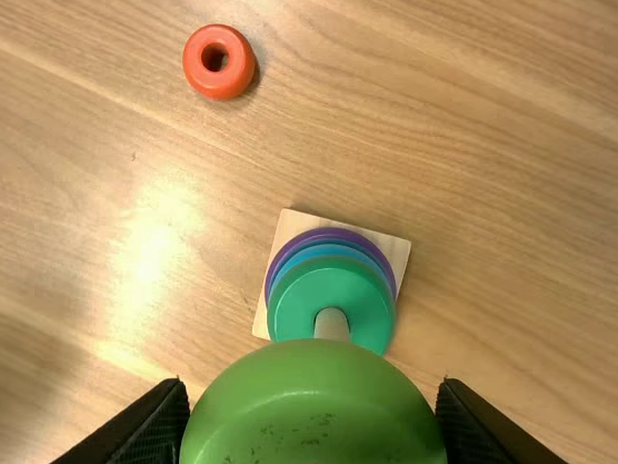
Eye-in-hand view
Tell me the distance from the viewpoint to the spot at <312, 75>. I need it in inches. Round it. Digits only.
11
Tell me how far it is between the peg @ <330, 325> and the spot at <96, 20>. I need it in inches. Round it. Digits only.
10
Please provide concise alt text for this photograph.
A ring-stacking toy and a loose red-orange ring rest on a wooden surface beneath a gripper with a green object between its fingers.
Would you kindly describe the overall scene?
The view looks down on a wood-grain surface where a stacking toy holds purple, blue and green rings around a peg. A separate red-orange ring lies off to the upper left, and light reflects from the surface on the left. At the bottom, a rounded green object sits between two dark gripper fingers.
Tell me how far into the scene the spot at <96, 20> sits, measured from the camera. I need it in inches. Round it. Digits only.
11
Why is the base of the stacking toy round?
The base of the stacking toy is not round; it is square.
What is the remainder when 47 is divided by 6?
The remainder is 5.
